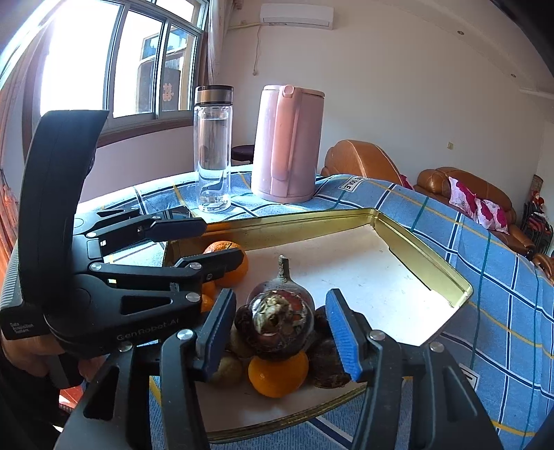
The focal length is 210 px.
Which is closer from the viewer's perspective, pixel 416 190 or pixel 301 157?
pixel 301 157

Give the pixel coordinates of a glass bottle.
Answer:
(212, 149)

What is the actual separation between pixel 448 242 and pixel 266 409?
35.7 cm

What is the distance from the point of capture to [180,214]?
1.038 ft

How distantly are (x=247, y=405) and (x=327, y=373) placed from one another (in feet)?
0.19

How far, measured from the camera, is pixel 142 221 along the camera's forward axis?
0.14 metres

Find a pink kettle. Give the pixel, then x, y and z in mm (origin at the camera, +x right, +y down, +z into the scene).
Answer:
(287,145), at (13, -142, 306)

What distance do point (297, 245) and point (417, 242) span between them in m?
0.16

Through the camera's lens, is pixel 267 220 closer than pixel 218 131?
Yes

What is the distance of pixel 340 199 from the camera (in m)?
0.40

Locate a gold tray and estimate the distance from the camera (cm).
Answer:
(429, 258), 21.5 cm

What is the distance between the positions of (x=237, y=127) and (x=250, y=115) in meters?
0.22

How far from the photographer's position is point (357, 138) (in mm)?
2114

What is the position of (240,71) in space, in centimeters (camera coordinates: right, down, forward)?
(-44.8, -190.9, 184.6)

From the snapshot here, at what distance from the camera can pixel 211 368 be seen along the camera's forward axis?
6.3 cm

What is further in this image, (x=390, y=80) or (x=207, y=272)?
(x=390, y=80)

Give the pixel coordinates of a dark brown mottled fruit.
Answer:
(282, 320)

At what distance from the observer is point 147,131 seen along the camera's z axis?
1120 mm

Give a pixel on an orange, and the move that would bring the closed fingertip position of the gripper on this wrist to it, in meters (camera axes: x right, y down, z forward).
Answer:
(279, 376), offset (-0.001, 0.044, -0.024)

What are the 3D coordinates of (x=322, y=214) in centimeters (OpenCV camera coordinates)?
(5.6, -3.0, 27.0)

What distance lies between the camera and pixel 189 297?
95 millimetres

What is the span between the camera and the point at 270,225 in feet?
0.82
